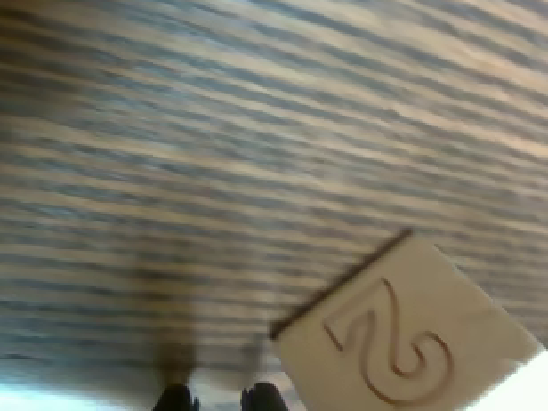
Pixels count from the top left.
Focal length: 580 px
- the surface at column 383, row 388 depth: 0.081 metres
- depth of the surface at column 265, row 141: 0.078 metres
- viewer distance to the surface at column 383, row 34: 0.077 metres
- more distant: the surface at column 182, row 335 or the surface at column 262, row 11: the surface at column 182, row 335
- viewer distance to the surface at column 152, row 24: 0.064 metres
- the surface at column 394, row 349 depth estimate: 0.084 metres
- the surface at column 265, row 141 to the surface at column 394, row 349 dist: 0.035 metres
